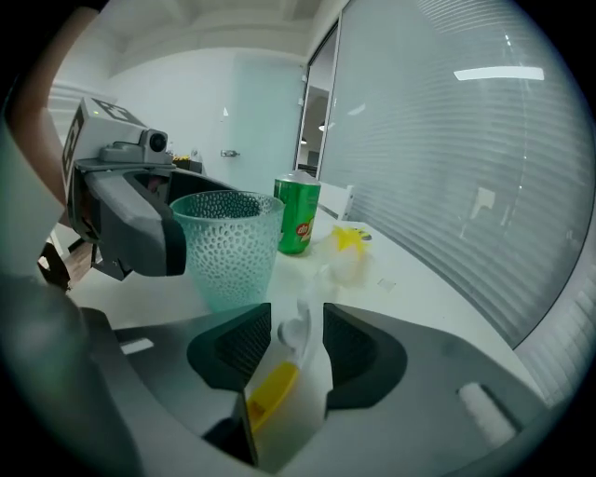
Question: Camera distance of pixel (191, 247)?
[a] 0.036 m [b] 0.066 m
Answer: b

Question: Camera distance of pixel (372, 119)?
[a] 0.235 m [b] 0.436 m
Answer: b

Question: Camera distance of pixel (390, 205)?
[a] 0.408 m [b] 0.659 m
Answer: a

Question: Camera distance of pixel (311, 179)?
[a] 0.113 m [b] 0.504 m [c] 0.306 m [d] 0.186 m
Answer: d

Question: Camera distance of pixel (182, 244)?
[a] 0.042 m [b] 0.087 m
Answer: a

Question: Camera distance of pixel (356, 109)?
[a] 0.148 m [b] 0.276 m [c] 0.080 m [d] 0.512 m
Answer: d

